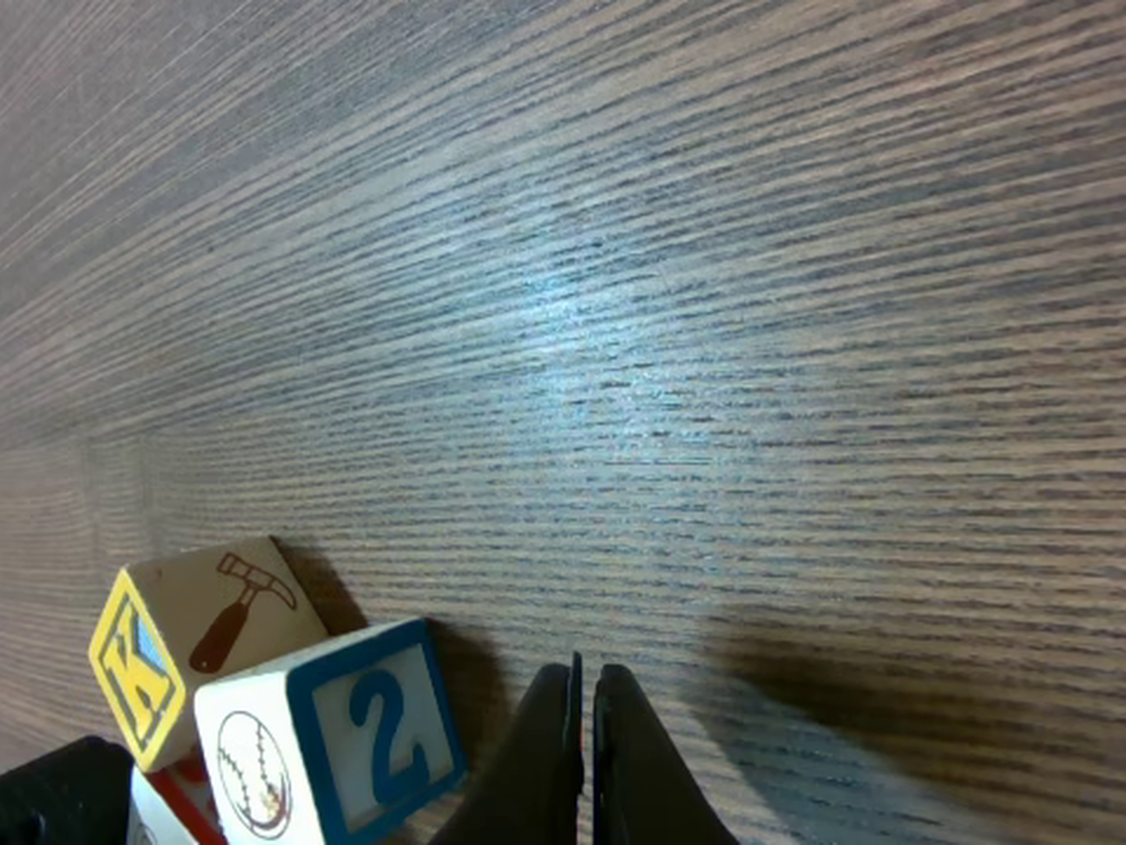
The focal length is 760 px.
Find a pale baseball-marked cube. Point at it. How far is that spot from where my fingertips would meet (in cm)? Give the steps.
Where the fingertips would meet: at (584, 700), depth ≈ 9.5 cm
Pale baseball-marked cube: at (329, 738), depth ≈ 11.6 cm
Ahead = object depth − fingertip depth = 11.6 − 9.5 = 2.1 cm
Right of the fingertips ≈ -3.9 cm
Down from the fingertips ≈ 1.4 cm
Total distance = √(ahead² + right² + down²) = √(2.1² + (-3.9)² + 1.4²) = 4.6 cm
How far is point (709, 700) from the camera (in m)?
0.105
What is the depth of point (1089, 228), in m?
0.075
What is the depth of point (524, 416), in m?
0.120
